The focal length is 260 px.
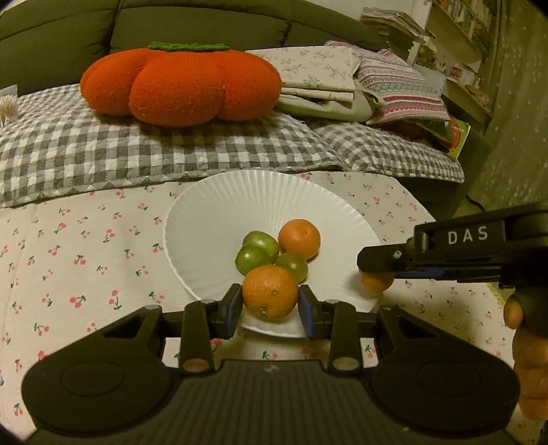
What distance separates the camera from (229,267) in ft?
0.741

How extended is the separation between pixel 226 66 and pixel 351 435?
0.393 meters

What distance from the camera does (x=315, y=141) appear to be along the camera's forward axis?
0.440 meters

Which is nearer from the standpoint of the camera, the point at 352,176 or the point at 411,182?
the point at 352,176

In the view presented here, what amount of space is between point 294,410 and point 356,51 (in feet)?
2.662

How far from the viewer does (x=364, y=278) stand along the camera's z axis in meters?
0.176

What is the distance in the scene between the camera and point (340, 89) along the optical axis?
19.90 inches

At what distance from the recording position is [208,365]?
0.061m

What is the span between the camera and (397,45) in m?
0.883

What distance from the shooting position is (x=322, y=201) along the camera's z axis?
0.301 metres

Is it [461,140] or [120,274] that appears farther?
[461,140]

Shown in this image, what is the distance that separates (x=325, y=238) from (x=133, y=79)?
1.035 feet

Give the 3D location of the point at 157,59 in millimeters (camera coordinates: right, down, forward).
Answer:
(-157, -237, 271)

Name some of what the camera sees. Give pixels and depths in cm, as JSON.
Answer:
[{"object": "orange pumpkin cushion", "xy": [182, 86], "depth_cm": 26.8}, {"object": "white ribbed plate", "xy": [219, 212], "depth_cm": 26.2}, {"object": "checked blanket", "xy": [103, 151], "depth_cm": 26.8}]

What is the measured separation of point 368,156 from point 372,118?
19.3 cm

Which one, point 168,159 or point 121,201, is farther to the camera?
point 168,159

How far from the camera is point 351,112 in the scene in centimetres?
53.7

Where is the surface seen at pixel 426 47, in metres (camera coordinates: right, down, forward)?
(0.955, -1.115, 1.029)
